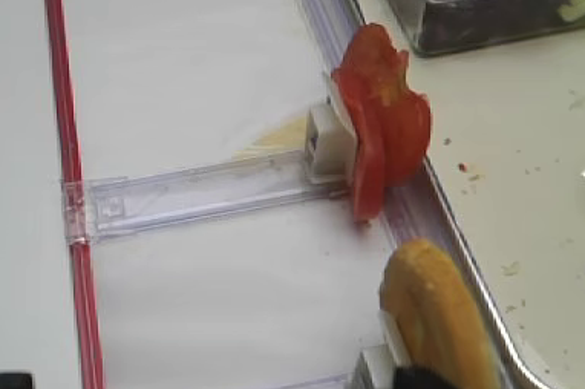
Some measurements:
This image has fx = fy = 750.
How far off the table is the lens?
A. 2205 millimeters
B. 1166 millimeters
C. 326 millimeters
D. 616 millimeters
C
